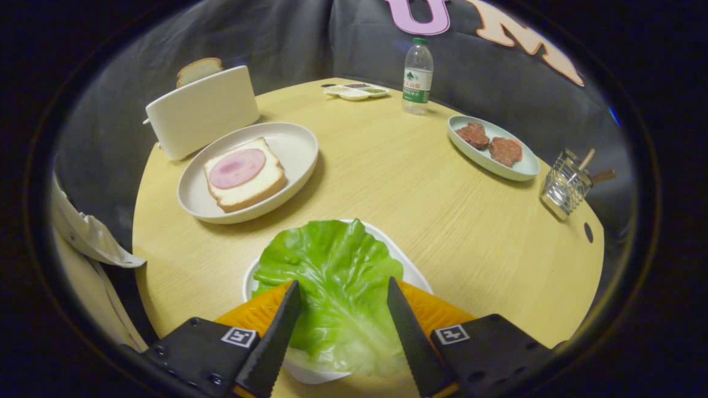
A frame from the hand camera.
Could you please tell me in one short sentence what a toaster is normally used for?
It is normally used for browning slices of bread with heat.

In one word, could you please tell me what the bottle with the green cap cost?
Unknown

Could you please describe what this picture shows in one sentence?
A gripper is positioned over a plate of lettuce on a round wooden table set with sandwich ingredients, a toaster and a bottle.

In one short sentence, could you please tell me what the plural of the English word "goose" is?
The plural of "goose" is "geese".

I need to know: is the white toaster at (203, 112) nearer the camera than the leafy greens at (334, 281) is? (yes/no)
no

